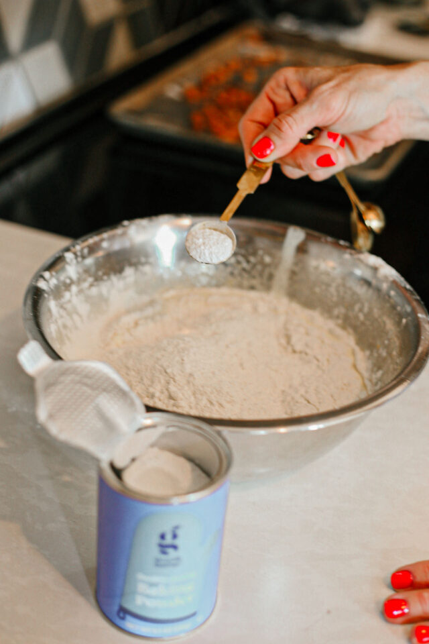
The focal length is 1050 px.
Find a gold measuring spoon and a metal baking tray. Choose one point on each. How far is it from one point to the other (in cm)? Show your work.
Gold measuring spoon: at (206, 229), depth: about 67.6 cm
Metal baking tray: at (234, 86), depth: about 124.0 cm
Gap across the image: about 21.9 cm
Depth gap = 124.0 - 67.6 = 56.4 cm
Distance = sqrt(gap across the image^2 + depth gap^2) = sqrt(21.9^2 + 56.4^2) = 60.5 cm
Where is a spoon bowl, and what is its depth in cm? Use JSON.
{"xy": [204, 245], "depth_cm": 66.3}
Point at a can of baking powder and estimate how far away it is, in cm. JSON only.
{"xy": [163, 536], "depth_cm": 48.7}
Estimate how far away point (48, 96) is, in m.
1.10
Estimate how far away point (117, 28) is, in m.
1.23
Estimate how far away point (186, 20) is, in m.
1.42
